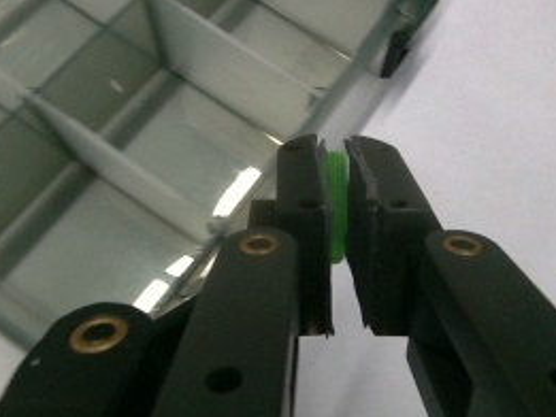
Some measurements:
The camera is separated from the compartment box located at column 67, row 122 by thirteen centimetres.
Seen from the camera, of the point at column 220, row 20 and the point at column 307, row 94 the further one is the point at column 220, row 20.
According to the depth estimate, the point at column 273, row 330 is six centimetres from the camera.
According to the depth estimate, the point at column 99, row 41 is fourteen centimetres from the camera.
